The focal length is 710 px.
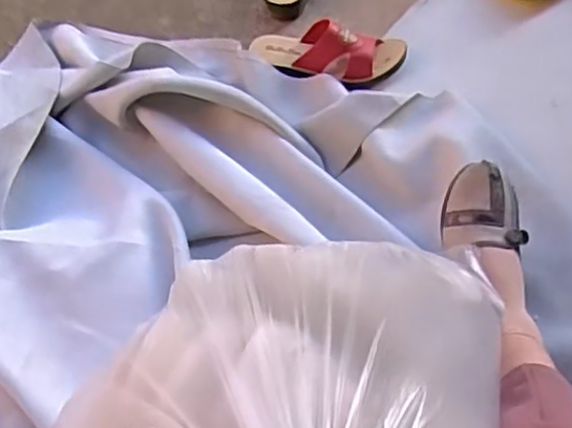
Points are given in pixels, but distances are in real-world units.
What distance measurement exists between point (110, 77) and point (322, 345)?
26.58 inches

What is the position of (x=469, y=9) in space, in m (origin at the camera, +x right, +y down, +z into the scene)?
(0.290, -0.322, 1.122)

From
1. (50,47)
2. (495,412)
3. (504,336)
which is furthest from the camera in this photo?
(50,47)

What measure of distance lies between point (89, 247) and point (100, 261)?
0.025 meters

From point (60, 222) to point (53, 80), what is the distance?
288 mm

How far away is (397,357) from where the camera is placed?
1.653ft

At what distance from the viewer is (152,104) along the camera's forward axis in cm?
97.6

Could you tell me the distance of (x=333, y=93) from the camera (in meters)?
0.998

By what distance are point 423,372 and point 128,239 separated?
48.5 cm

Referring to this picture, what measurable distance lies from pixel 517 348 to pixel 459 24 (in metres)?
0.627

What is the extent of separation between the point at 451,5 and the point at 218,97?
0.433m

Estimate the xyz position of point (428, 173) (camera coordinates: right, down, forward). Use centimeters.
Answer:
(18.4, -5.2, 90.9)

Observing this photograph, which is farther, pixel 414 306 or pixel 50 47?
pixel 50 47

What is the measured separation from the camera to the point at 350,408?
16.45 inches

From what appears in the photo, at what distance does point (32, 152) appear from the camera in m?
0.976

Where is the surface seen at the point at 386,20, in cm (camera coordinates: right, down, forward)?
(16.1, -30.8, 113.5)

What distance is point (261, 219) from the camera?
0.869 m

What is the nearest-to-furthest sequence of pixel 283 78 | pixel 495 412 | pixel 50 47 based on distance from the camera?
pixel 495 412
pixel 283 78
pixel 50 47

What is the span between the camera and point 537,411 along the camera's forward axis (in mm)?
532

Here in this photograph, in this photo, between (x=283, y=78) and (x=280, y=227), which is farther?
(x=283, y=78)

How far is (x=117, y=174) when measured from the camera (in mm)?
949

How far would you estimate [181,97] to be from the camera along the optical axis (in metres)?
0.967

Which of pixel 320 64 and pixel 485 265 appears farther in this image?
pixel 320 64
